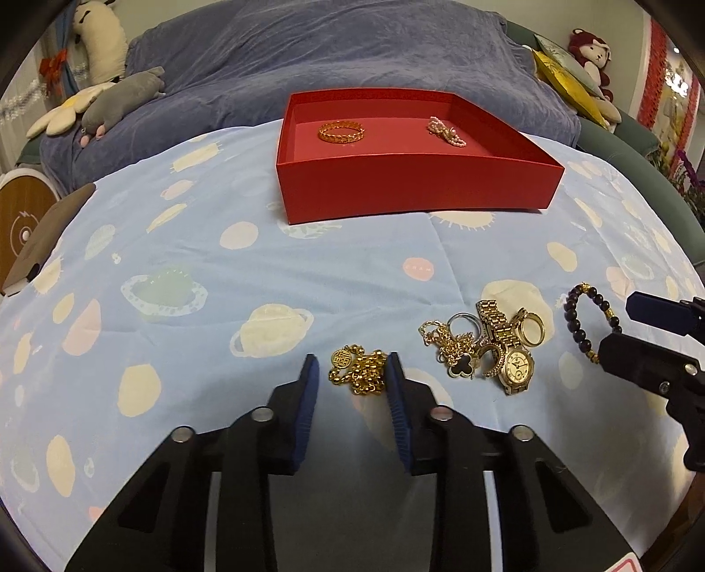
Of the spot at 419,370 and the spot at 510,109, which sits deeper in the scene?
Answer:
the spot at 510,109
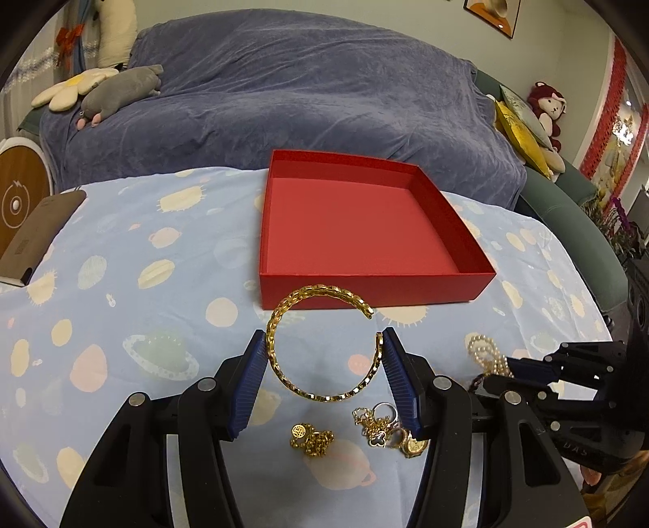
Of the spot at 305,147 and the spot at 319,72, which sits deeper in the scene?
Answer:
the spot at 319,72
